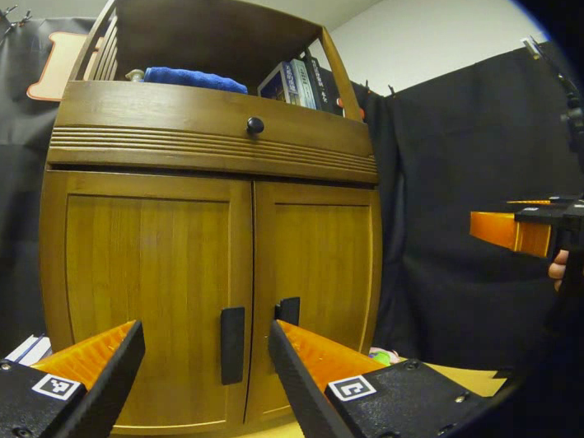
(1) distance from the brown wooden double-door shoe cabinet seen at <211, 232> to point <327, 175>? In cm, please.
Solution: 20.8cm
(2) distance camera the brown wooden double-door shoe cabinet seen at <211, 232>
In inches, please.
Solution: 12.2in
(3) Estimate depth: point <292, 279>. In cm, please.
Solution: 37.2cm
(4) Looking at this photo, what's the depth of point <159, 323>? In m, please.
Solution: 0.264m
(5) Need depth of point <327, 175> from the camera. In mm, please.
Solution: 410mm
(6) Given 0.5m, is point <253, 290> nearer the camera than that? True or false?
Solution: True
